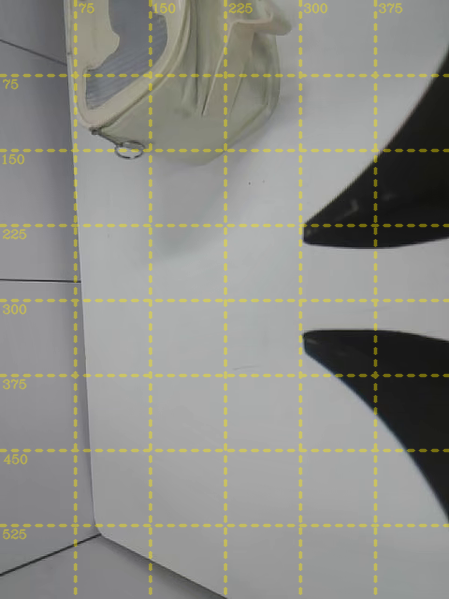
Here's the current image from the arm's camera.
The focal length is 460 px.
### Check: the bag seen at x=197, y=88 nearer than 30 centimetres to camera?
no

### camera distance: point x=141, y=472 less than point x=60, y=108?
yes

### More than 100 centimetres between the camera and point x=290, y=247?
no

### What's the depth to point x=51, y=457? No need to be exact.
70 centimetres

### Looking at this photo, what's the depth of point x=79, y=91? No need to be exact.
43 centimetres

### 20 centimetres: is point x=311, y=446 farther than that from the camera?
yes

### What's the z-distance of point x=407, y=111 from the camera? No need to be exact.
37 centimetres

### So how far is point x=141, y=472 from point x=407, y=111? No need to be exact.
54 centimetres

